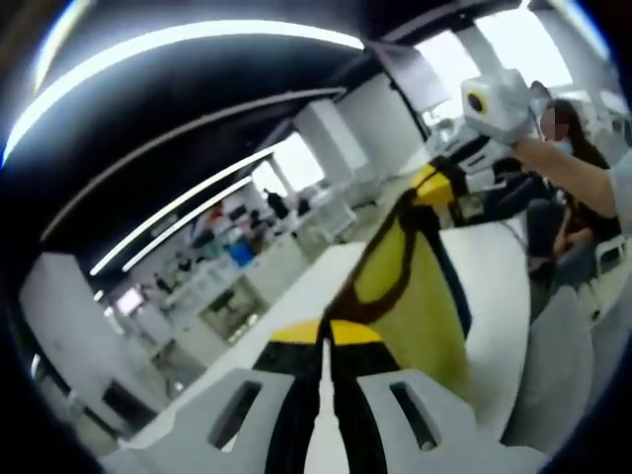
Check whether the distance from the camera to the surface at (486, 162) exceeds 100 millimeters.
Yep
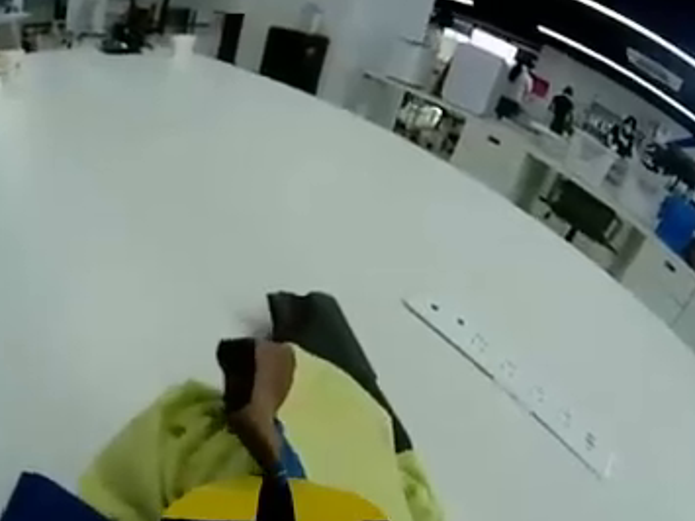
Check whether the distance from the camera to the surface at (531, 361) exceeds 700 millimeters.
Nope
